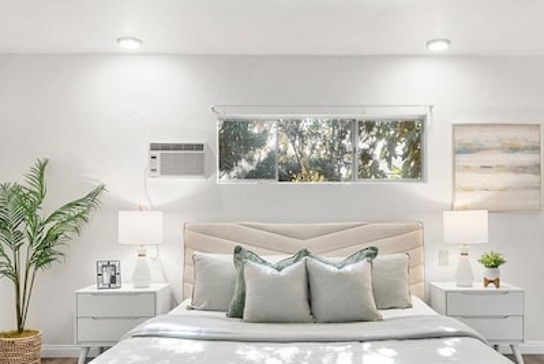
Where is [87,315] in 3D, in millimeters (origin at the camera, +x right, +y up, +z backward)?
(-1351, -988, -3815)

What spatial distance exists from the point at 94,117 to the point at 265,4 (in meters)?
1.90

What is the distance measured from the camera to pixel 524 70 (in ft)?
14.4

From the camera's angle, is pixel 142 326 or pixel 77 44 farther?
pixel 77 44

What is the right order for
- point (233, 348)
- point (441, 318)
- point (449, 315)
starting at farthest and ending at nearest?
point (449, 315) → point (441, 318) → point (233, 348)

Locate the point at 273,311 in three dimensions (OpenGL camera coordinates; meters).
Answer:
(0.01, -0.81, -3.17)

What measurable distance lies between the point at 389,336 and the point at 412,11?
2158mm

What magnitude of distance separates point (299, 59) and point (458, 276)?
223 centimetres

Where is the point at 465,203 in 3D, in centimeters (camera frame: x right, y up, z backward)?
(165, -19, -430)

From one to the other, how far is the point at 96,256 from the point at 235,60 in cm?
205

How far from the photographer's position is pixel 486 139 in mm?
4340

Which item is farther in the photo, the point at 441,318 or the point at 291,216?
the point at 291,216

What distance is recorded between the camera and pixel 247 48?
170 inches

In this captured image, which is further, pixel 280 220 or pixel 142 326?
pixel 280 220

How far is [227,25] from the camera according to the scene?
3.82 meters

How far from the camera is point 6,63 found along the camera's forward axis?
459 cm

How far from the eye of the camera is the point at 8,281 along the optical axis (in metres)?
4.45

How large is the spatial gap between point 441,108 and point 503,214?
3.48 ft

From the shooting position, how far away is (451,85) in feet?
14.4

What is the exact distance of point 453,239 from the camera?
3.96 metres

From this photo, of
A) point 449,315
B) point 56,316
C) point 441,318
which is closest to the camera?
point 441,318

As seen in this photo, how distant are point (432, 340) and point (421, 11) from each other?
2169 millimetres

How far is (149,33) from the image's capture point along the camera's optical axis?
13.2 ft
